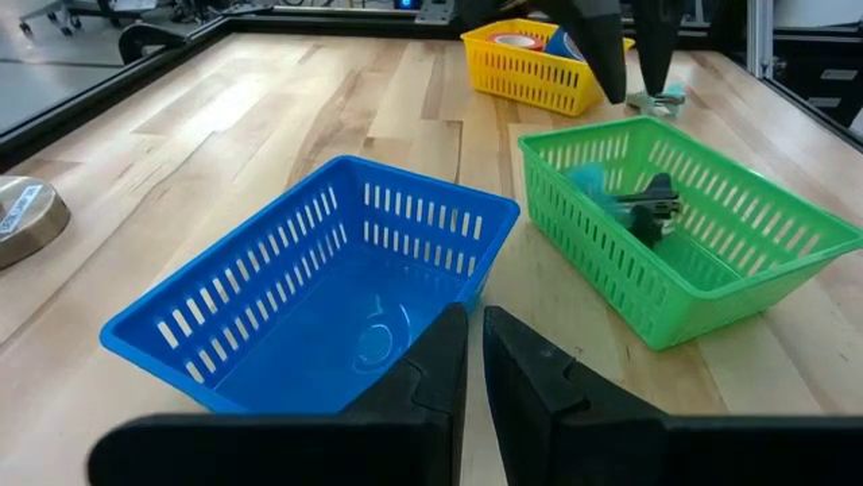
how much further forward from the jaw tips to the dark staple remover near column 647, row 201
Give it in m.
Answer: About 0.173 m.
Do you know how far the fingertips are from the blue bin near column 317, row 292? Give it in m.
Answer: About 0.167 m.
Can you tell how far the green bin near column 701, row 257 is from the camera? Give it in m.
Answer: About 0.281 m.
